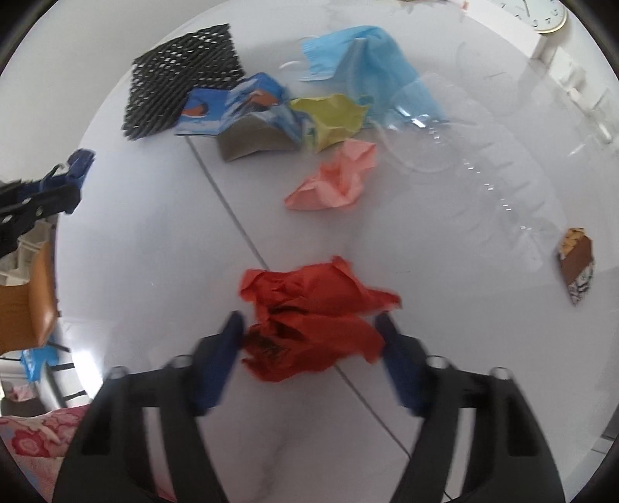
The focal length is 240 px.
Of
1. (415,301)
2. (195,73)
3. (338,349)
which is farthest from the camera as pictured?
(195,73)

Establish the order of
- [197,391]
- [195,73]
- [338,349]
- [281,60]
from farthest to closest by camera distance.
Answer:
[281,60]
[195,73]
[338,349]
[197,391]

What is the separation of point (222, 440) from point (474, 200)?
22.5 cm

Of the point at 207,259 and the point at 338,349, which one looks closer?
the point at 338,349

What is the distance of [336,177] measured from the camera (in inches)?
4.97

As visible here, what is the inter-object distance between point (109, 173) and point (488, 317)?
0.345 m

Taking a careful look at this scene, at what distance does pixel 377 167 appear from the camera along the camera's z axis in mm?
142

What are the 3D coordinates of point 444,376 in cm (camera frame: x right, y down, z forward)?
(4.6, 4.1, 6.2)

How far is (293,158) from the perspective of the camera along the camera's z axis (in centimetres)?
14.9

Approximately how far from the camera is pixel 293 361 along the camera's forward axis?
96 millimetres

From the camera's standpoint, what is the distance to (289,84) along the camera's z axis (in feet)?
0.568

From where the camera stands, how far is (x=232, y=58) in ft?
0.479

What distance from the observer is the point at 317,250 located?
0.131 metres

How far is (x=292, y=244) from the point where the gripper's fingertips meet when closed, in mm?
43

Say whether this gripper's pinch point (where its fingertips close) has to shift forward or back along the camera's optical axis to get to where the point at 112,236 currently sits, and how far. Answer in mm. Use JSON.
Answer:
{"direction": "forward", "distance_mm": 22}

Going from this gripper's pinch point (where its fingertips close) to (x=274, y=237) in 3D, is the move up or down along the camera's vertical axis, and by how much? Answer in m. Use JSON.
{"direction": "up", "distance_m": 0.046}

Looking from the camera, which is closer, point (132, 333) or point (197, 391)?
point (197, 391)

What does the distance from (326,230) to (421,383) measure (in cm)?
9.3

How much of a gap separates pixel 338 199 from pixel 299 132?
5.5cm

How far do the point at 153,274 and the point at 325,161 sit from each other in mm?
138

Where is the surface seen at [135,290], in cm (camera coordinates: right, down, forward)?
(-12.2, 2.6, 13.6)

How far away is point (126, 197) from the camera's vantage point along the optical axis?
16.0 centimetres

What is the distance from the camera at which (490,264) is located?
0.119 meters

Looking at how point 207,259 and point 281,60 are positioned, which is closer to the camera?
point 207,259

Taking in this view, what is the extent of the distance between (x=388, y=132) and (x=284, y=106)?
77 millimetres

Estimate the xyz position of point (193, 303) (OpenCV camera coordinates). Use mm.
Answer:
(-69, 30, 130)

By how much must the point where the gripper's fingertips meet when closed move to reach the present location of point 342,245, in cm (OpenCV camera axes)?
(1.8, -4.1, 0.1)
